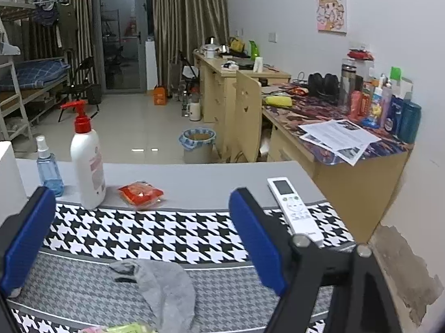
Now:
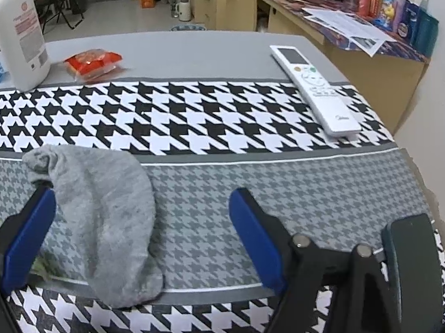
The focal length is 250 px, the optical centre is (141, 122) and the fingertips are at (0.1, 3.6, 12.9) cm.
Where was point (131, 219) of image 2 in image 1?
[180, 299]
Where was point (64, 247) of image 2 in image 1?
[140, 315]
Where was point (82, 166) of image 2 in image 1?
[152, 271]
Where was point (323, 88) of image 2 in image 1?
[300, 213]
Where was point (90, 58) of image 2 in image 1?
[141, 192]
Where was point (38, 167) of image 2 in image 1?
[123, 271]
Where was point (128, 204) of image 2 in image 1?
[179, 291]
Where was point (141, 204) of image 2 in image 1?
[187, 292]
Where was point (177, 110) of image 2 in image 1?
[202, 234]
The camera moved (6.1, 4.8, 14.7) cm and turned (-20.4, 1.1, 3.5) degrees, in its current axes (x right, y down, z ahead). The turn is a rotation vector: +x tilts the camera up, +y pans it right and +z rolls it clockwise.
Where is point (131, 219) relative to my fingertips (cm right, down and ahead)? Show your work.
In image 1: (180, 299)
Lens distortion: too large to triangulate
Estimated depth ≈ 16.3 cm
Right of the camera ≈ -0.7 cm
Down from the camera ≈ 6.7 cm
Offset = (right, down, depth) − fingertips = (-0.7, 6.7, 16.3) − (0.1, 3.6, 12.9) = (-0.8, 3.1, 3.4) cm
If I closed now, would that point be between the fingertips? no
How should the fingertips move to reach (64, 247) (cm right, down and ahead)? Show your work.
In image 1: (140, 315)
Lens distortion: too large to triangulate
Estimated depth ≈ 15.6 cm
Right of the camera ≈ -5.5 cm
Down from the camera ≈ 8.9 cm
Offset = (right, down, depth) − fingertips = (-5.5, 8.9, 15.6) − (0.1, 3.6, 12.9) = (-5.6, 5.3, 2.7) cm
If I closed now, would that point be between the fingertips? no
